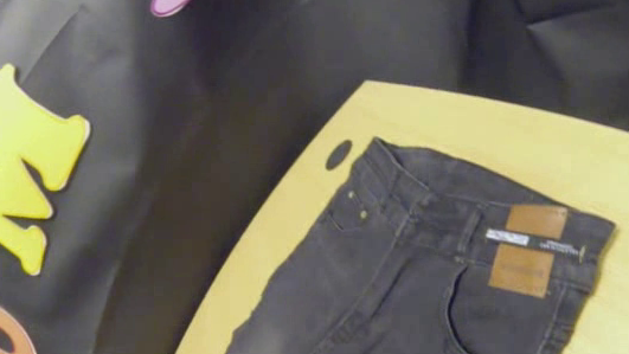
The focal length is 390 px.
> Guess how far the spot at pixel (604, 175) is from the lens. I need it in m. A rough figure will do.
0.19m.
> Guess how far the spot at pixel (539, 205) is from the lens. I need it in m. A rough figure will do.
0.18m.
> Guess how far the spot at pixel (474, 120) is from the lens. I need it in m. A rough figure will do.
0.34m.
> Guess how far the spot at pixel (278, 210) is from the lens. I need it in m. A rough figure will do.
0.62m.
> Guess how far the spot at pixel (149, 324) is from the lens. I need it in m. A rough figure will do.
0.70m.
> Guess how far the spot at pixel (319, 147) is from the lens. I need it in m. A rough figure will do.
0.64m.
